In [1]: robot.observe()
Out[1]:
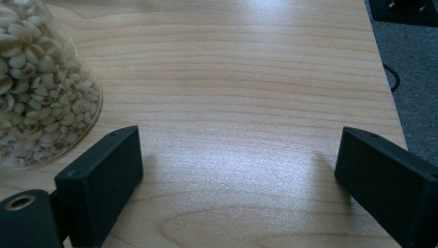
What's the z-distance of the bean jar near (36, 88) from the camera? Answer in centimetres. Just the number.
8.0
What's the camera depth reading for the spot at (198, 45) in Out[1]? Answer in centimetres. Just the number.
13.7
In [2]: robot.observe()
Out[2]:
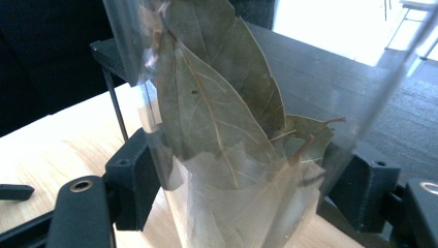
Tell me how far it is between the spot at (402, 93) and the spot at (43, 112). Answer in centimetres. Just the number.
131.3
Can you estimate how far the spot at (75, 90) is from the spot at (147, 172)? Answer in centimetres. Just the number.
126.6
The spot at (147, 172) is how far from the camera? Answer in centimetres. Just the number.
7.8
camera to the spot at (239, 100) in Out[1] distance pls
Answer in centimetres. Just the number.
11.8
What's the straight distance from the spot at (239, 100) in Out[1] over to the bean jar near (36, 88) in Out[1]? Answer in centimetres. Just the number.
8.5
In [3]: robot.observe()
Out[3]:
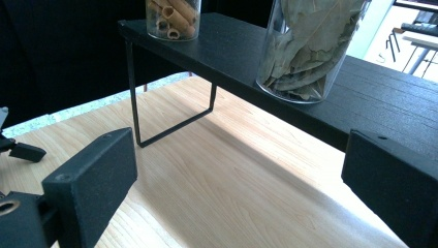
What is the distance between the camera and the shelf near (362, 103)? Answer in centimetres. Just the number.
19.3
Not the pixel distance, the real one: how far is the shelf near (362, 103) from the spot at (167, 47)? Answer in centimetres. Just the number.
20.2
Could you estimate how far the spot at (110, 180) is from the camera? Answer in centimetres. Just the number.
7.4
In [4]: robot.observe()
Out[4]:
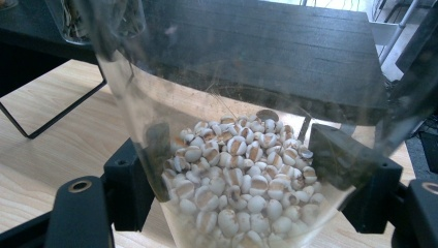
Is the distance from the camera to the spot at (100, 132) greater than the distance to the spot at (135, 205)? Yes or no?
yes
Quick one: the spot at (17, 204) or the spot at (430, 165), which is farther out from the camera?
spot at (430, 165)
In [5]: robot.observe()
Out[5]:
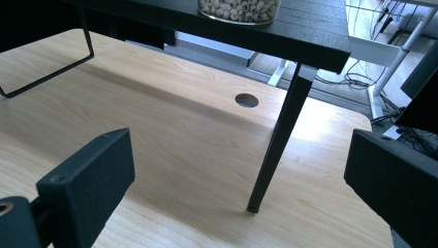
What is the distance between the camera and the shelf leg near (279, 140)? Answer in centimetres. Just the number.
20.1
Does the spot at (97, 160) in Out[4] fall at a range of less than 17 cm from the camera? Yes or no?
no
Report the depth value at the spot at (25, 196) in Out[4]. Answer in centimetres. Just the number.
31.9
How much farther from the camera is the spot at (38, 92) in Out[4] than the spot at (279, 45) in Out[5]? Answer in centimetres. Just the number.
34.0
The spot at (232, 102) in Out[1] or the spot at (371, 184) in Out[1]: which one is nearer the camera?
spot at (371, 184) in Out[1]
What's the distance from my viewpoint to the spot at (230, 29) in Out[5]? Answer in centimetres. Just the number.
16.4
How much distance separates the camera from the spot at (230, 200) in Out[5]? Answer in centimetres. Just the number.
29.6
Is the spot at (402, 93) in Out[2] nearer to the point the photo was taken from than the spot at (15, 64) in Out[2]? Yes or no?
yes
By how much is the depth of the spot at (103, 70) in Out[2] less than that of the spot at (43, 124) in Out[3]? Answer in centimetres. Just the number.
81.7
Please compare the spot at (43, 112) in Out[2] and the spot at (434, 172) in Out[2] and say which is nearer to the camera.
spot at (434, 172) in Out[2]
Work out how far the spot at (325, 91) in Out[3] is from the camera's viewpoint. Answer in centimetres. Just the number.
18.1
